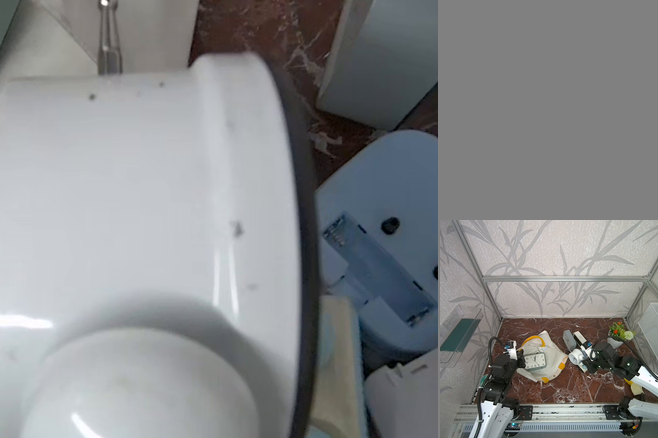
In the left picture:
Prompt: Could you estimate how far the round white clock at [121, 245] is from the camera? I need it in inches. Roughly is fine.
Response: The round white clock at [121, 245] is at a depth of 3in.

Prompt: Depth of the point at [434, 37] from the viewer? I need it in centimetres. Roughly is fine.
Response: The point at [434, 37] sits 25cm from the camera.

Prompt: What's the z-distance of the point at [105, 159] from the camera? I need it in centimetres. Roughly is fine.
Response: The depth of the point at [105, 159] is 9cm.

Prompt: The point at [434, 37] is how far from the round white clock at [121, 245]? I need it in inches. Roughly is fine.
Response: distance from the round white clock at [121, 245] to the point at [434, 37] is roughly 8in

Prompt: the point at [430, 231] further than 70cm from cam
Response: No

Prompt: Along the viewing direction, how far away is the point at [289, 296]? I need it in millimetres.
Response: Seen from the camera, the point at [289, 296] lies at a depth of 80mm.

